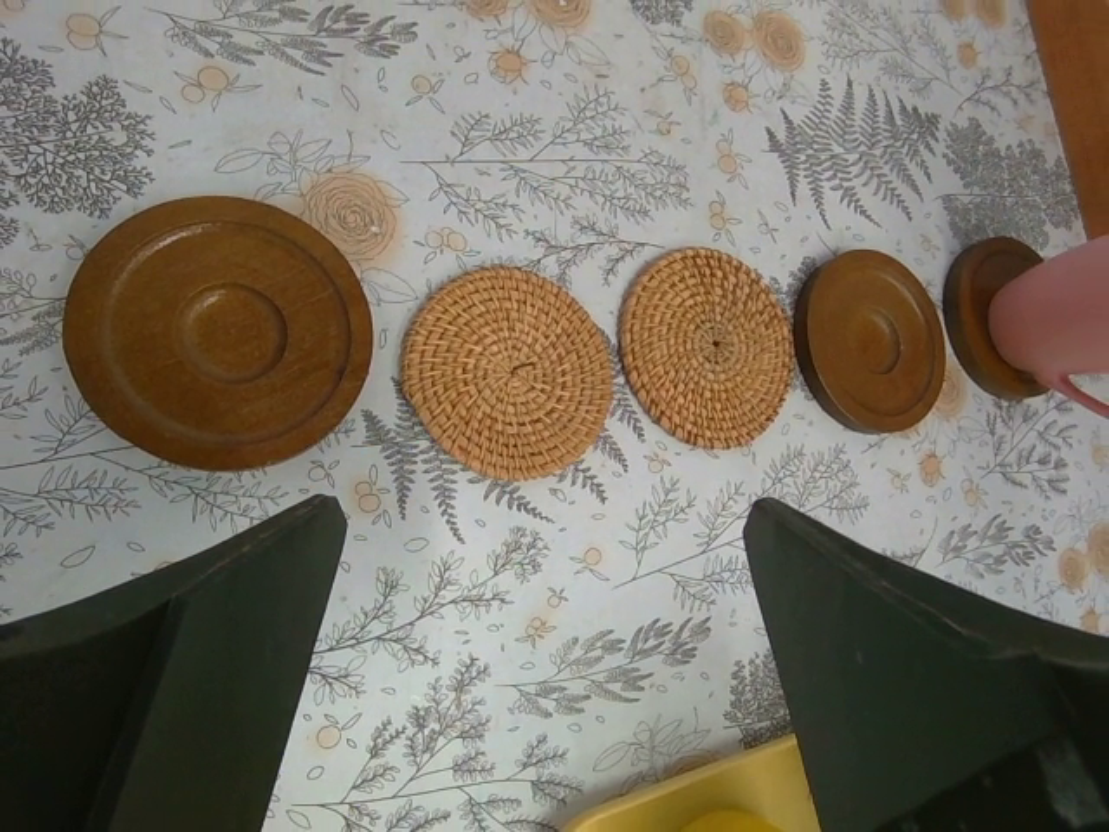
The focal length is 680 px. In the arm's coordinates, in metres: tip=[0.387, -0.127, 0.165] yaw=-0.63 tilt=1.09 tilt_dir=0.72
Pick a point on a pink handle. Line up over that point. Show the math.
Pink handle: pixel (1061, 382)
Spot straight below the gripper: (406, 523)
Gap right in the image ≈ 0.391 m
Gap up in the image ≈ 0.091 m
Image right, in the arm's axes = (cos(yaw), sin(yaw)) = (cos(-0.63), sin(-0.63)) = (0.808, -0.589)
Image up, in the arm's axes = (-sin(yaw), cos(yaw)) = (0.589, 0.808)
Move = gap right · image right + gap up · image up = 0.391 · (0.808, -0.589) + 0.091 · (0.589, 0.808) = (0.370, -0.157) m
New position = tip + move = (0.387, -0.127) + (0.370, -0.157) = (0.757, -0.284) m
Length of the move = √(0.370² + (-0.157)²) = 0.402 m
Lined up before moving (within 0.02 m)? 0.402 ≥ 0.02, so no
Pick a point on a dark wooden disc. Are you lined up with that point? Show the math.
Dark wooden disc: pixel (217, 328)
Spot straight below the gripper: (406, 523)
Gap right in the image ≈ -0.079 m
Gap up in the image ≈ 0.075 m
Image right, in the arm's axes = (cos(yaw), sin(yaw)) = (cos(-0.63), sin(-0.63)) = (0.808, -0.589)
Image up, in the arm's axes = (-sin(yaw), cos(yaw)) = (0.589, 0.808)
Move = gap right · image right + gap up · image up = -0.079 · (0.808, -0.589) + 0.075 · (0.589, 0.808) = (-0.020, 0.107) m
New position = tip + move = (0.387, -0.127) + (-0.020, 0.107) = (0.367, -0.020) m
Length of the move = √((-0.020)² + 0.107²) = 0.109 m
Lined up (within 0.02 m)? 0.109 ≥ 0.02, so no
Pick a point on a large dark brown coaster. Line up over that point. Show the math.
Large dark brown coaster: pixel (869, 333)
Spot straight below the gripper: (406, 523)
Gap right in the image ≈ 0.263 m
Gap up in the image ≈ 0.114 m
Image right, in the arm's axes = (cos(yaw), sin(yaw)) = (cos(-0.63), sin(-0.63)) = (0.808, -0.589)
Image up, in the arm's axes = (-sin(yaw), cos(yaw)) = (0.589, 0.808)
Move = gap right · image right + gap up · image up = 0.263 · (0.808, -0.589) + 0.114 · (0.589, 0.808) = (0.280, -0.063) m
New position = tip + move = (0.387, -0.127) + (0.280, -0.063) = (0.667, -0.190) m
Length of the move = √(0.280² + (-0.063)²) = 0.287 m
Lined up before moving (within 0.02 m)? 0.287 ≥ 0.02, so no
